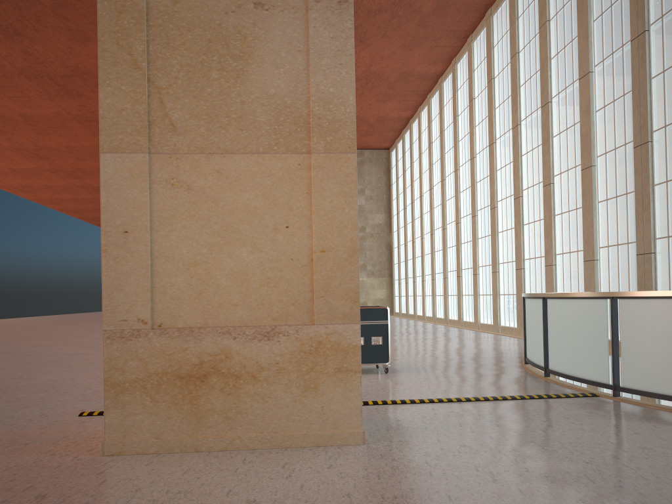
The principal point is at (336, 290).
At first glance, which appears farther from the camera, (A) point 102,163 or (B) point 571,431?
(B) point 571,431

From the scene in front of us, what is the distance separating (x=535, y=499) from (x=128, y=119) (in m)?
5.91

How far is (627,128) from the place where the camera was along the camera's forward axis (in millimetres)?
19556

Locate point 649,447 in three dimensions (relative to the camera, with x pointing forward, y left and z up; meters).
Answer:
(6.57, -3.54, -1.78)

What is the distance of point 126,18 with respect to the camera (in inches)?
269

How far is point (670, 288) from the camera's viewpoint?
1752cm

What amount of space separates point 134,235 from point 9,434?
11.5 feet

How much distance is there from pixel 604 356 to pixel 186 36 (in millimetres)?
8158

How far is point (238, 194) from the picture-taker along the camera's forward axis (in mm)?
6944

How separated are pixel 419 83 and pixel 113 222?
39.6 metres

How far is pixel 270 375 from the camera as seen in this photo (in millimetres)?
6918

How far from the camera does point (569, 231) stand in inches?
930

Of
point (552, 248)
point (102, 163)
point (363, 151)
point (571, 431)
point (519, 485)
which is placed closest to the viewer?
point (519, 485)

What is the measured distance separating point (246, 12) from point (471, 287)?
30755 mm

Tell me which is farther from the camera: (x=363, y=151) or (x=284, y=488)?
(x=363, y=151)

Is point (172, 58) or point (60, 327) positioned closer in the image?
point (172, 58)

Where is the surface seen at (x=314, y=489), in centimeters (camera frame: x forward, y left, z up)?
(540, 20, -185)

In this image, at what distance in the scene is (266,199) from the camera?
6.97 meters

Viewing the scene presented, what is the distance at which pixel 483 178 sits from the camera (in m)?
33.6

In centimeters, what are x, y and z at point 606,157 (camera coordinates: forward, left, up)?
(2083, -971, 477)

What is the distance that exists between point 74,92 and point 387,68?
76.1 feet

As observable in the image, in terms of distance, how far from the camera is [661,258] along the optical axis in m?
17.9

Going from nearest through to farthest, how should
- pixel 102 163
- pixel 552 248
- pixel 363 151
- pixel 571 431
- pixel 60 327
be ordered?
pixel 102 163 < pixel 571 431 < pixel 552 248 < pixel 60 327 < pixel 363 151
